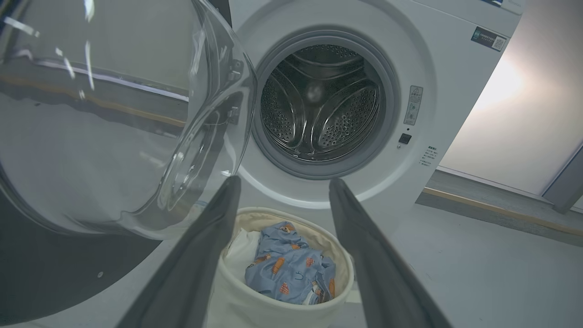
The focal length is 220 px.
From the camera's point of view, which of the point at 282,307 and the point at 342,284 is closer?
the point at 282,307

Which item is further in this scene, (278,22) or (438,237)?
(438,237)

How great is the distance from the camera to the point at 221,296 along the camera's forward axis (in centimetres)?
38.3

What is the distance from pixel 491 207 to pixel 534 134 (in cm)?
54.5

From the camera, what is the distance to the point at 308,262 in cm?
44.7

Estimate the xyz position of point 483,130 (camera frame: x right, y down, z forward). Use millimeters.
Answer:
(1160, -166, 1307)

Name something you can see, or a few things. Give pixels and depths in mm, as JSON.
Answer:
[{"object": "white washing machine", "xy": [451, 82], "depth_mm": 421}, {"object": "blue printed clothes", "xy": [289, 269], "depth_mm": 437}, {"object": "cream basket", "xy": [273, 304], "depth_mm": 351}]

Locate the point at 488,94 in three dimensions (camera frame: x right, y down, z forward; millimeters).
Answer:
(1097, -359, 1203)

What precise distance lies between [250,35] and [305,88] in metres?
0.354

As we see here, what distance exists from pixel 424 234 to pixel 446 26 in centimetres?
89.3

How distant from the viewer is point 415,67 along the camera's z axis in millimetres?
430

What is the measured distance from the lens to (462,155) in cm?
139.1

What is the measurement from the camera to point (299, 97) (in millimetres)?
771

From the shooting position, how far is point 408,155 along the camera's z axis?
1.640 feet

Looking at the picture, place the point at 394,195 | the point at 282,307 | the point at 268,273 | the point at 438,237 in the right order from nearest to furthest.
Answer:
the point at 282,307 → the point at 268,273 → the point at 394,195 → the point at 438,237

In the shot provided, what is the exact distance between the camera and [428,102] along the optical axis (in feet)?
1.473

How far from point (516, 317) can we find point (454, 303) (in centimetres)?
24.0

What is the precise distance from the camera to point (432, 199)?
122.7cm
